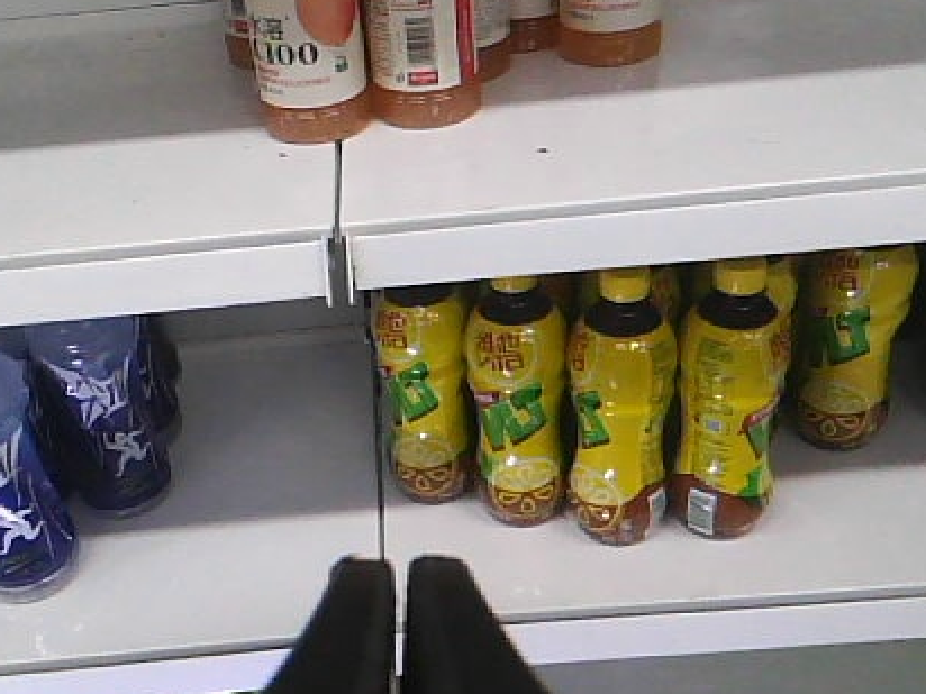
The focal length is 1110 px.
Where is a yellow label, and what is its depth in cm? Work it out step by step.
Location: (729, 364)
Opposite edges: (685, 400), (774, 409)
Apparent span = sqrt((774 - 685)^2 + (409 - 400)^2) = 89 px
Real span: about 5.4 cm
Distance = focal length * real span / apparent span = 1110 * 5.4 / 89 = 67.3 cm
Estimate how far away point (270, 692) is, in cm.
8.6
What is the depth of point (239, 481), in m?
0.858
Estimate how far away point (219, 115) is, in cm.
68.3
